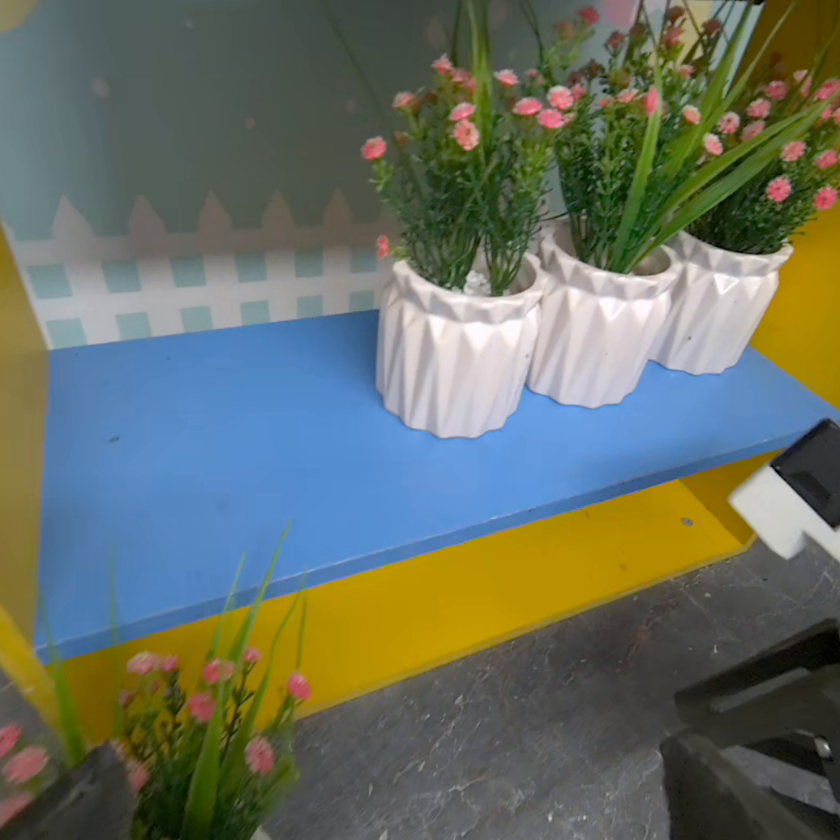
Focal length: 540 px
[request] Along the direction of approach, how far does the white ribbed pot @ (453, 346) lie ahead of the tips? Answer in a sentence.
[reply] Looking down the gripper's axis, the fingertips are behind the white ribbed pot @ (453, 346) by 21.2 cm.
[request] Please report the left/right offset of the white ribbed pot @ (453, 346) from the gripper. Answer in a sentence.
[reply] Measured left/right from the fingertips, the white ribbed pot @ (453, 346) sits 3.1 cm to the right.
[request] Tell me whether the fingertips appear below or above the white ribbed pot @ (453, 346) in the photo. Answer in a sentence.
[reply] In the photo, the fingertips are below the white ribbed pot @ (453, 346).
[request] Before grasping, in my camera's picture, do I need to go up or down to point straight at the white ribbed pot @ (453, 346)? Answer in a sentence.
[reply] As shown by the wrist cam, the gripper reaches the white ribbed pot @ (453, 346) in aim by moving up.
